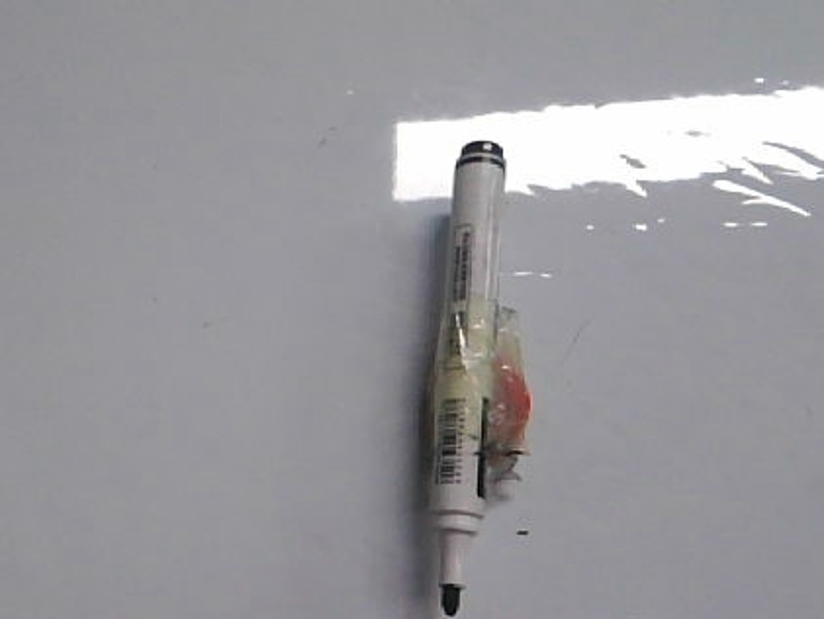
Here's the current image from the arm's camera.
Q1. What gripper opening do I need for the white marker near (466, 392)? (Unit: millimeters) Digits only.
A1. 15

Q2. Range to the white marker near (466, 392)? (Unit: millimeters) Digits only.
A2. 262

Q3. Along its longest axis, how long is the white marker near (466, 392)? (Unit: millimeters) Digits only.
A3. 135

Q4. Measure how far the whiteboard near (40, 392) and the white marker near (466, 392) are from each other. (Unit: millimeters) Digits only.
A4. 125

